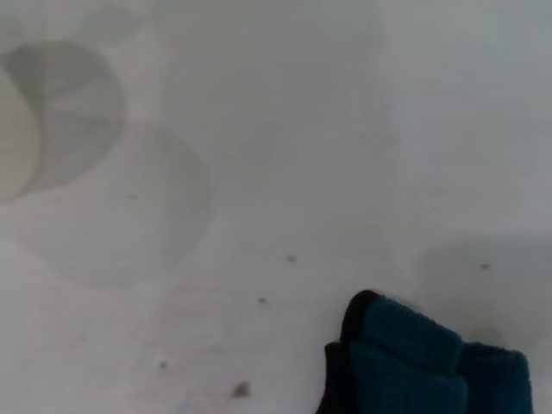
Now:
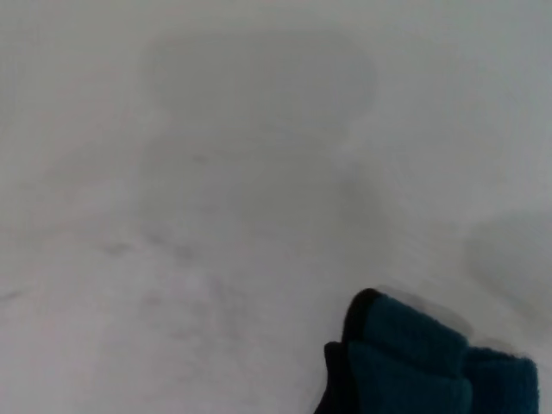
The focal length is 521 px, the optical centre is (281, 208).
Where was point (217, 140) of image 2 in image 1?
[491, 251]
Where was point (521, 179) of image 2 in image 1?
out of view
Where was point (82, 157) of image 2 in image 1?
[341, 230]
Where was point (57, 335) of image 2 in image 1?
out of view
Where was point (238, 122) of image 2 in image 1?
[515, 237]
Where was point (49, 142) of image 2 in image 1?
[307, 203]
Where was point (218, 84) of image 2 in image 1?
[498, 186]
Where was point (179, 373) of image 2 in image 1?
out of view
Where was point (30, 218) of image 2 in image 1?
[278, 284]
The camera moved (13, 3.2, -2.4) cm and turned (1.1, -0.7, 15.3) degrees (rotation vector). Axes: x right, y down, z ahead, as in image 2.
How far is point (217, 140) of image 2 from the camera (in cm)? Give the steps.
In image 1: (491, 251)
Lens distortion: small
Without the rotation = (491, 251) rotated by (-1.1, 0.7, -15.3) degrees = (504, 203)
Parallax in x = 504 − 217 = 287 px
Pixels from centre = 504 − 281 = 223 px
Depth = (focal length × move right − pixels from centre × move ahead) / parallax = (521 × 13 − 223 × (-2.4)) / 287 = (6773 − (-535.2)) / 287 = 7308.2 / 287 = 25.5 cm
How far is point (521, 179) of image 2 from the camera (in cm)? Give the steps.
In image 1: out of view, so can't triangulate
Estimated depth ≈ 24.0 cm
